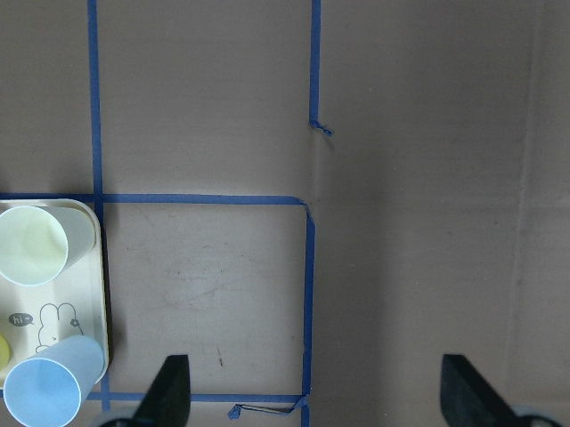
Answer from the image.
Input: In this wrist-cam shot, should you move up or down to point straight at the cup at (48, 386)?
Output: Down, in the image.
Input: Is the cup at (48, 386) on the left or right of the gripper as seen in the photo?
Output: The cup at (48, 386)? left.
Input: Depth reading at the cup at (48, 386)?
Output: Approximately 45.6 centimeters.
